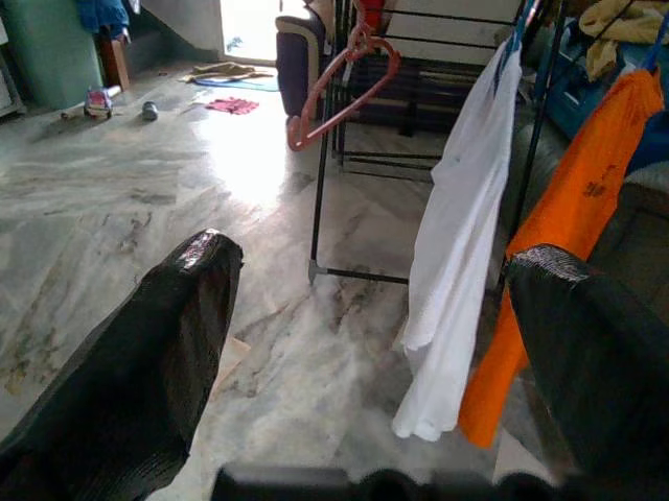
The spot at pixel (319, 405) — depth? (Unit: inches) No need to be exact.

36 in

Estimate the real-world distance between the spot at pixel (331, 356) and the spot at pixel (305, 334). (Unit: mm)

91 mm

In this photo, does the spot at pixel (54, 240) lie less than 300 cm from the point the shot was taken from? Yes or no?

yes

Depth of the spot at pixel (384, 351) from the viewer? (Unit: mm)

1034 mm

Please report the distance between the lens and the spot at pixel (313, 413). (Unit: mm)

896 mm

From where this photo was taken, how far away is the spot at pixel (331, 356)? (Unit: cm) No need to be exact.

101 cm

